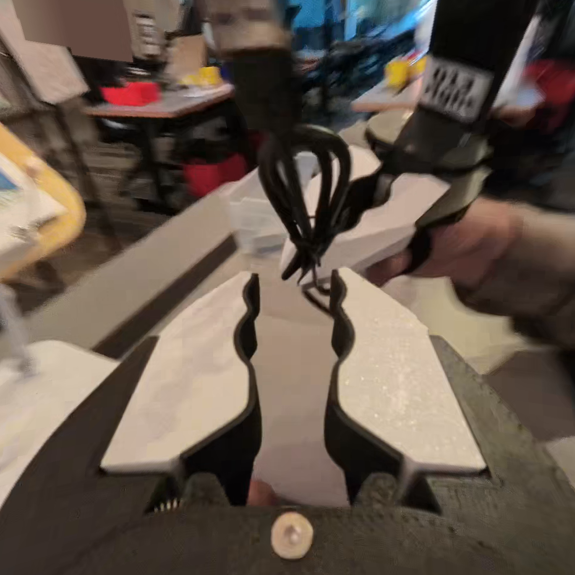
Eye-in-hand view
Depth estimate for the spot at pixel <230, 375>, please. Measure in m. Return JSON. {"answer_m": 0.079}
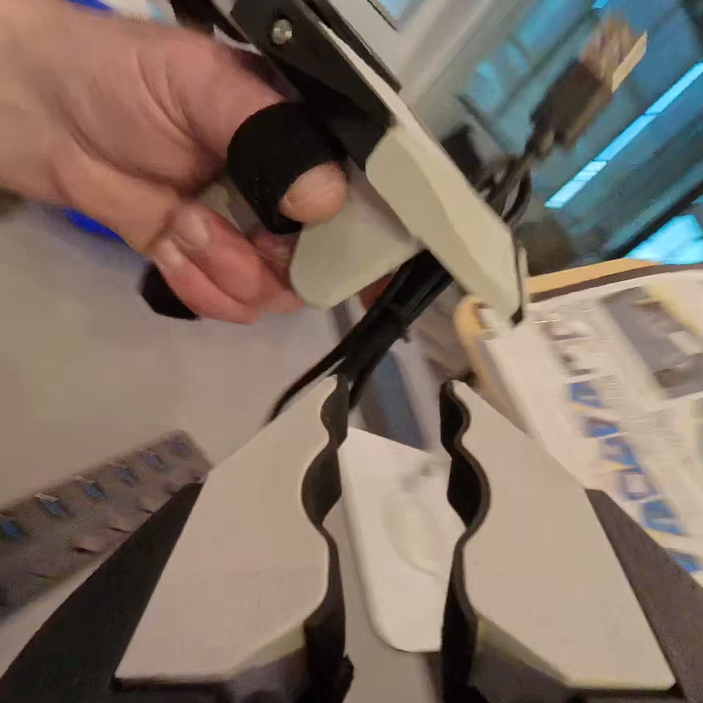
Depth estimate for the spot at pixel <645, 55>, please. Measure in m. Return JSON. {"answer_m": 5.271}
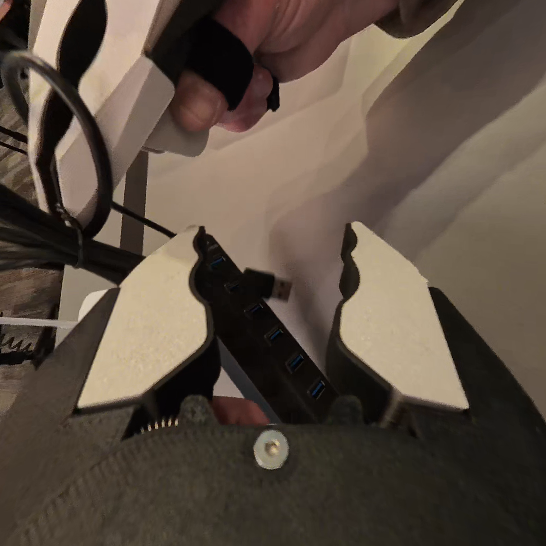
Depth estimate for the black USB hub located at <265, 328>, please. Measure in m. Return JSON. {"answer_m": 0.148}
